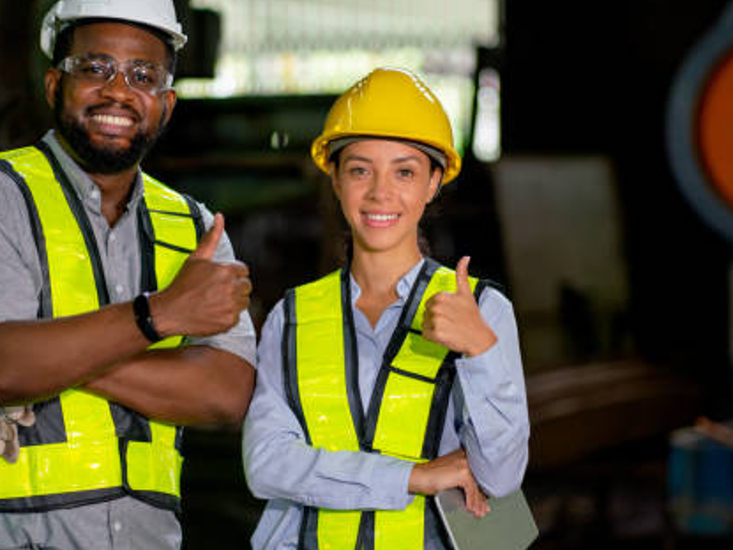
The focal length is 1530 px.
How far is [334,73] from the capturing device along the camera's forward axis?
1569cm

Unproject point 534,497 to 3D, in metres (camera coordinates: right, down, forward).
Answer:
(1.06, 1.41, 9.66)

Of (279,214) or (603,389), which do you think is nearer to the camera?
(603,389)

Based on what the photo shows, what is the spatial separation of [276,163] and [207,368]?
5.31 m

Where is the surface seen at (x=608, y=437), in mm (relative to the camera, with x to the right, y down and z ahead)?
(1293, 868, 8156)

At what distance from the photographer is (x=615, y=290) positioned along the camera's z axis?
32.4ft

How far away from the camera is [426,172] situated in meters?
2.59

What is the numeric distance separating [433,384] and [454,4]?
13.2m

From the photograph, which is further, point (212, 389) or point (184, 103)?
point (184, 103)

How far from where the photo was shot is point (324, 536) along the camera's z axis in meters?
2.45

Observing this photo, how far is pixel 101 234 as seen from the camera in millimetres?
2492

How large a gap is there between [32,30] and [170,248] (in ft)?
11.5

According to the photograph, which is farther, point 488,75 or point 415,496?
point 488,75

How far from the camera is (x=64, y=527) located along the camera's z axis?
2.33 metres

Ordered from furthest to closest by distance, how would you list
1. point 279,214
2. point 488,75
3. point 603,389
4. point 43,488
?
point 279,214 → point 488,75 → point 603,389 → point 43,488

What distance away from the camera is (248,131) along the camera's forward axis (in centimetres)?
821

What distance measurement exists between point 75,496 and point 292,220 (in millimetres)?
9225

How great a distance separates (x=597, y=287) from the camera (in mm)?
9847

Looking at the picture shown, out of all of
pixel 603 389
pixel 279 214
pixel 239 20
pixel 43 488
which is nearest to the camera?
pixel 43 488

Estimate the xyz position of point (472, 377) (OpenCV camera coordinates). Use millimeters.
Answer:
(163, 157, 2342)

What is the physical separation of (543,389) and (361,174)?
555 centimetres

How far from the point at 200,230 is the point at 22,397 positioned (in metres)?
0.55

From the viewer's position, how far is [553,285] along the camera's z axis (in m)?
9.66
